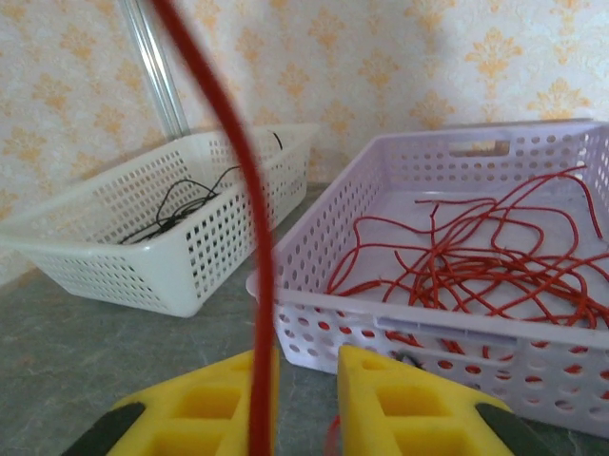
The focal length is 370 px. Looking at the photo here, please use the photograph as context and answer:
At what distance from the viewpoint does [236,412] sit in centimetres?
6.1

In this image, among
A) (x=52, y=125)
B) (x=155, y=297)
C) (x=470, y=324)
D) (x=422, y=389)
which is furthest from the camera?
(x=52, y=125)

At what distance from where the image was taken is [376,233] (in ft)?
1.372

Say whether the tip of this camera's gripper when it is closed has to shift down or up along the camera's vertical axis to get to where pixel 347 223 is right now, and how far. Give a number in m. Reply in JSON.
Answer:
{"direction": "up", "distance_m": 0.036}

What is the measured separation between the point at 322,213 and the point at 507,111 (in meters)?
0.288

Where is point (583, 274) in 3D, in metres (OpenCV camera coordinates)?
(0.229, 0.041, 0.306)

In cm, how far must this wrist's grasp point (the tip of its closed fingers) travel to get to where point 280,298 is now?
13.7

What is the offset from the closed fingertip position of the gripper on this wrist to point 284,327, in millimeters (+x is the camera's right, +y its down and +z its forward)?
(-17, 36, 164)

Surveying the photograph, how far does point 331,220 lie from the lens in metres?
0.358

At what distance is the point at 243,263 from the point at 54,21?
49.3 cm

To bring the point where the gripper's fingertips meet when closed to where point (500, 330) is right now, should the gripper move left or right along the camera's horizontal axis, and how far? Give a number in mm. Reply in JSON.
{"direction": "right", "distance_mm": 90}

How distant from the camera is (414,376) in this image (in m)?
0.073

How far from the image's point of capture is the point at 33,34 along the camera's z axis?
544 mm

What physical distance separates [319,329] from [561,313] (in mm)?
184

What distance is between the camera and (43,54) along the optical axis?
0.557 metres

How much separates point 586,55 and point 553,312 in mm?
293

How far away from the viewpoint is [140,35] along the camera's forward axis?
2.171 ft

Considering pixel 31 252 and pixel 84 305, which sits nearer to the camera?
pixel 31 252

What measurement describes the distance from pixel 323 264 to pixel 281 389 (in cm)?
11.7

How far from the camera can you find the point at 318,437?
230mm

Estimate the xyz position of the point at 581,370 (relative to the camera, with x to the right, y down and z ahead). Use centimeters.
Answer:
(13.2, 7.0, 17.7)

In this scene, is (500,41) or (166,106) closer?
(500,41)

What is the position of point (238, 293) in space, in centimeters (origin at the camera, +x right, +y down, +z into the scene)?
(-7.2, 7.0, 38.1)

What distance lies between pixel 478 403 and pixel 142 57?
77.9 cm

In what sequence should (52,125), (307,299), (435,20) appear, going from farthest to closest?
(52,125) > (435,20) > (307,299)

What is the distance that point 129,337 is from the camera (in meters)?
0.350

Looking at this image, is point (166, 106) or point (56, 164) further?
point (166, 106)
